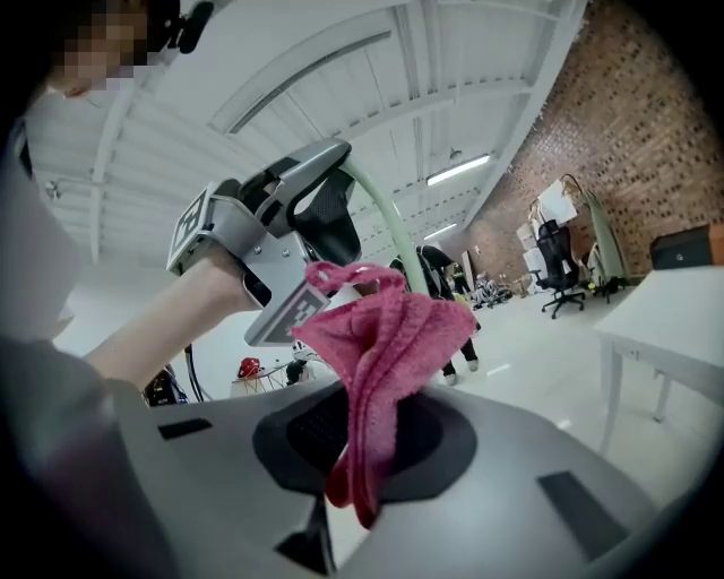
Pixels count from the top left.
**Looking at this photo, what's the depth of the spot at (464, 157)?
Options: 555 centimeters | 242 centimeters | 367 centimeters | 840 centimeters**
242 centimeters

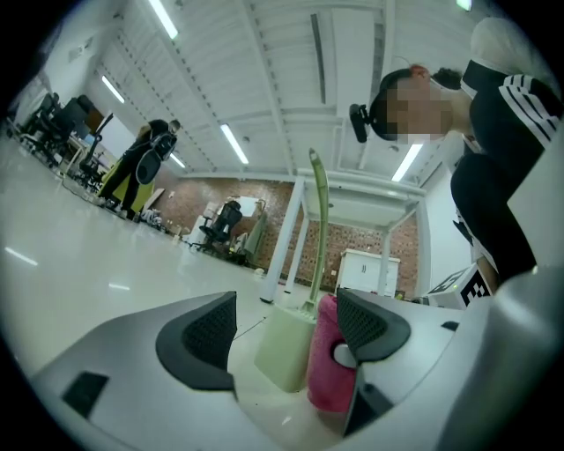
**Looking at this photo, what's the depth of the spot at (240, 221)?
Options: 335 centimeters | 232 centimeters**
335 centimeters

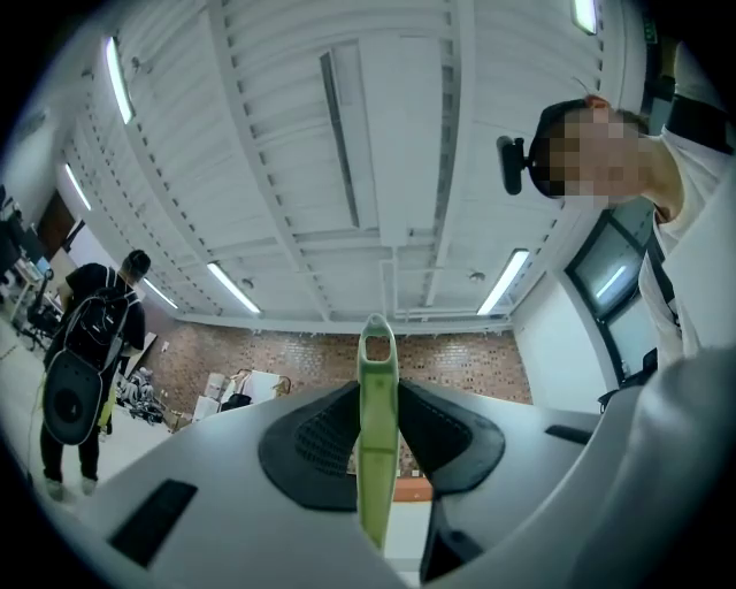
**Looking at this photo, what's the depth of the spot at (453, 327)?
Options: 151 centimeters | 43 centimeters | 81 centimeters | 281 centimeters**
281 centimeters

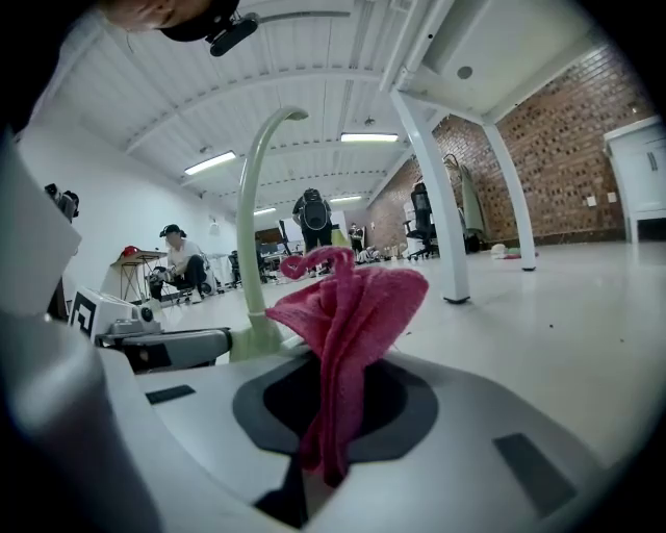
**Looking at this photo, what's the depth of the spot at (439, 137)?
Options: 464 centimeters | 1010 centimeters | 214 centimeters | 2197 centimeters**
214 centimeters

